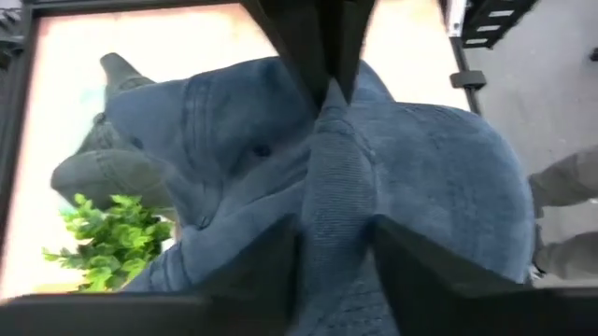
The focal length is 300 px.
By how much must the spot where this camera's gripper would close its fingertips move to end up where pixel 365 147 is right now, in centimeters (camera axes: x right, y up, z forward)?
(1.7, 2.9, 1.6)

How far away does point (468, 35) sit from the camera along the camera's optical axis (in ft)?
2.31

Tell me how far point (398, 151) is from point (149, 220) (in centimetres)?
29.6

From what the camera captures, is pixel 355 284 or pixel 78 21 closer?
pixel 355 284

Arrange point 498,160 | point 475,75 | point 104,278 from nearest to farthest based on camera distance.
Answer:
point 498,160, point 104,278, point 475,75

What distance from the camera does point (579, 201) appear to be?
3.107 ft

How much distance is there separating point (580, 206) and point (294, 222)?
5.743ft

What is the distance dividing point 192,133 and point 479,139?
0.14 meters

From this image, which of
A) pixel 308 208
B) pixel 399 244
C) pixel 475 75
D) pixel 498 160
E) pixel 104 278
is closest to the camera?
pixel 399 244

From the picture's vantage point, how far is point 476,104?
0.51 metres

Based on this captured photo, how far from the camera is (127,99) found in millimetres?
156

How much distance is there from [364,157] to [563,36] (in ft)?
7.26

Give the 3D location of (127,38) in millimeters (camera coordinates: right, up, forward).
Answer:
(-305, 233, 526)

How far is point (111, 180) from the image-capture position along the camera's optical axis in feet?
1.03

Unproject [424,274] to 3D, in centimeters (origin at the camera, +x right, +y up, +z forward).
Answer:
(2.8, -2.3, 6.8)

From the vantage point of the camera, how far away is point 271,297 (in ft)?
0.22

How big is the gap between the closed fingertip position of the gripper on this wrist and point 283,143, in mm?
53

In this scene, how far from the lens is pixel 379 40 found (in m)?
0.54

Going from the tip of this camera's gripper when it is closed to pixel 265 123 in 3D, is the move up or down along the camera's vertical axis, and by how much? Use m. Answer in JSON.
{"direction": "up", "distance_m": 0.042}

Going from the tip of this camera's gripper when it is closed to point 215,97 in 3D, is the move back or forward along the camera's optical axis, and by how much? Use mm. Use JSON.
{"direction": "forward", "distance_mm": 40}

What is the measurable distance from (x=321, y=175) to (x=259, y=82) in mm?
68

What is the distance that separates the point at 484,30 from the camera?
0.69 m

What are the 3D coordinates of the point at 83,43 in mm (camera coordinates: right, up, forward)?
(-378, 223, 520)

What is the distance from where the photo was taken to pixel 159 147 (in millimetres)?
156

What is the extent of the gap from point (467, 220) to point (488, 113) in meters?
1.65

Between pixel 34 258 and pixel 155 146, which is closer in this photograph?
pixel 155 146
